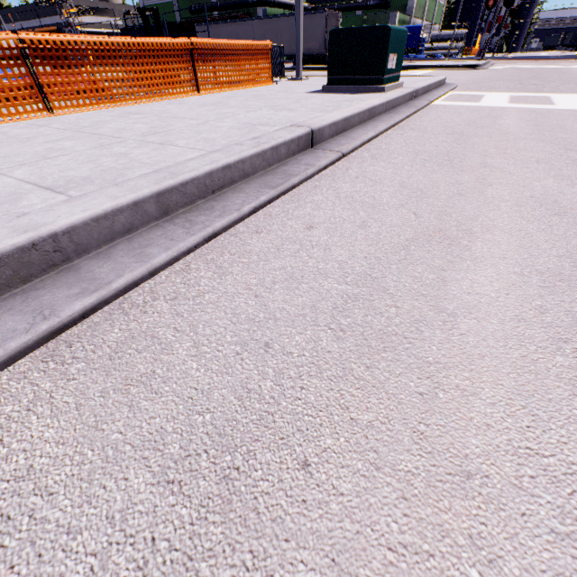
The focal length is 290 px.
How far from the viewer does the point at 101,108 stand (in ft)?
17.2

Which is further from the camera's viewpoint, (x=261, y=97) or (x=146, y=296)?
(x=261, y=97)

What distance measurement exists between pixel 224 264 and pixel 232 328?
521mm

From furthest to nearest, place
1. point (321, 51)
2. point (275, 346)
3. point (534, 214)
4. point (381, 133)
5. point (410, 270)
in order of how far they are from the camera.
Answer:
point (321, 51) > point (381, 133) > point (534, 214) > point (410, 270) > point (275, 346)

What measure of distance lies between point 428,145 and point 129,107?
5.26m

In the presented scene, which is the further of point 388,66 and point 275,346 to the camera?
point 388,66

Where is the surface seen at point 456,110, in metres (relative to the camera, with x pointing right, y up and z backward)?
(3.38, 3.58, -5.79)

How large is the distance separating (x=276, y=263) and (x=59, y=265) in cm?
116

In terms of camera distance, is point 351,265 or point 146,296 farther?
point 351,265

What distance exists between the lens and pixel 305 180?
2.71 m

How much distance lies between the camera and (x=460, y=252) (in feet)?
5.57

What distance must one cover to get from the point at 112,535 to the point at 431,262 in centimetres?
172

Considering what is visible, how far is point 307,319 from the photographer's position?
1301 millimetres

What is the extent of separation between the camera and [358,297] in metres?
1.41

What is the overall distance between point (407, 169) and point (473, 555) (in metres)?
3.03

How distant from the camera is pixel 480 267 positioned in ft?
5.19

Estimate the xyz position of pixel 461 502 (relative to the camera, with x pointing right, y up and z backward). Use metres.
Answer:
(0.45, -0.56, -0.76)

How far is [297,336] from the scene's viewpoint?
1.22 m

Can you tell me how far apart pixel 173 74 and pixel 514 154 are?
6601 millimetres

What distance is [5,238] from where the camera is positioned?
137 centimetres

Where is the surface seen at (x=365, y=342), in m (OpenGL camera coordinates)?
(0.32, -0.22, -1.19)

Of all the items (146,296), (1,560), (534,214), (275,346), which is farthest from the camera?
(534,214)

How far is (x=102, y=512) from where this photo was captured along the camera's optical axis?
0.76 m
